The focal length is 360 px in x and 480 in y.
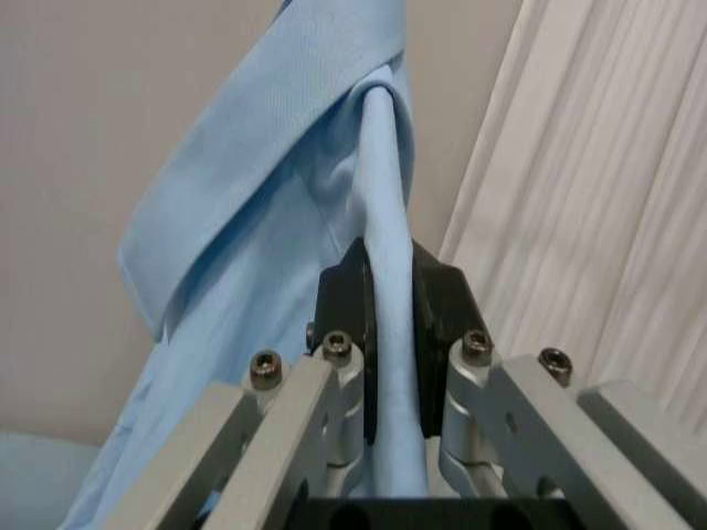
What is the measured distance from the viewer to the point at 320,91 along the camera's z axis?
14.5 cm

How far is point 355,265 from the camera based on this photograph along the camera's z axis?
0.407 feet

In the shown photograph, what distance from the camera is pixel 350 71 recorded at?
14.4 centimetres

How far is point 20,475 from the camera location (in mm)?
522

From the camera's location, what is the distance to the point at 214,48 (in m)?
0.538

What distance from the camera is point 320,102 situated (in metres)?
0.145

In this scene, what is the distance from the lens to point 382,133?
0.139 metres

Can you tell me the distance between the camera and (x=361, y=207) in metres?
0.136
